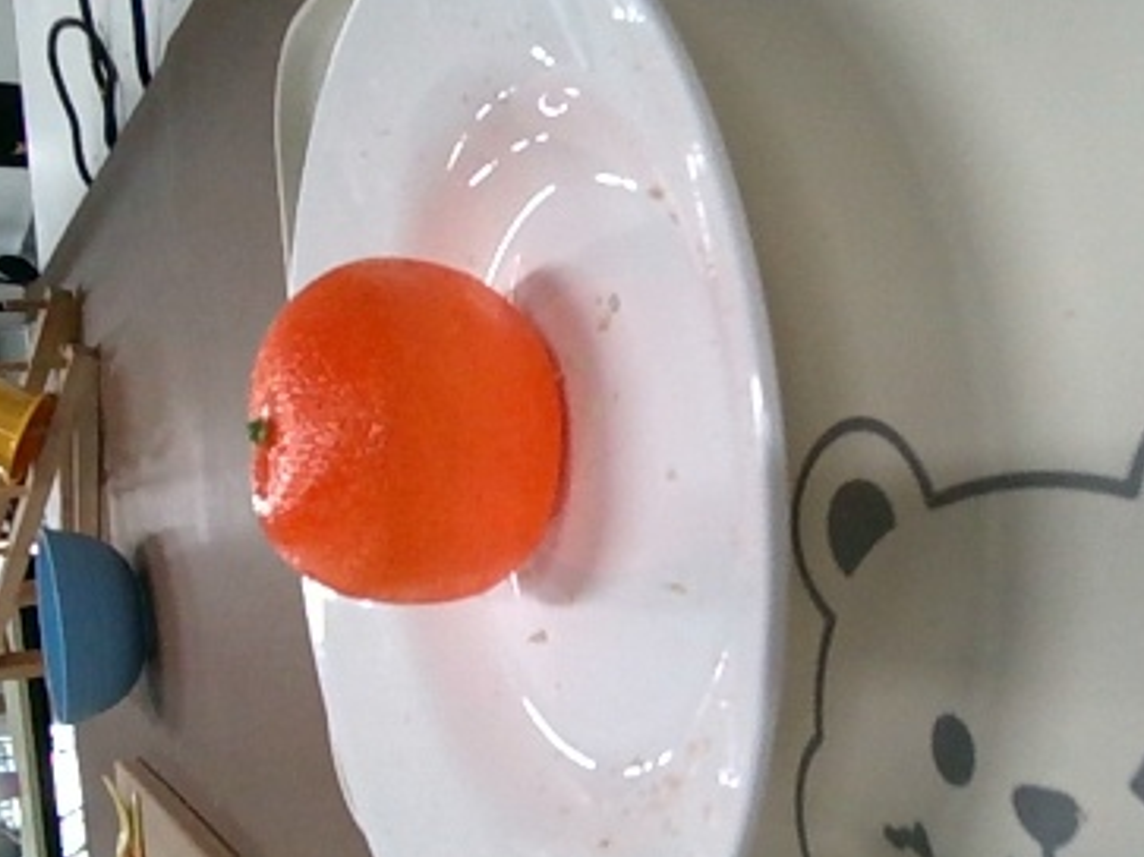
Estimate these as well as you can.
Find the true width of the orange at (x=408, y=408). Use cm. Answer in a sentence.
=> The estimated width of the orange at (x=408, y=408) is 6.2 cm.
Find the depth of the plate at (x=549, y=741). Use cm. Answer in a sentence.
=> From where the picture was taken, the plate at (x=549, y=741) is about 28.1 cm away.
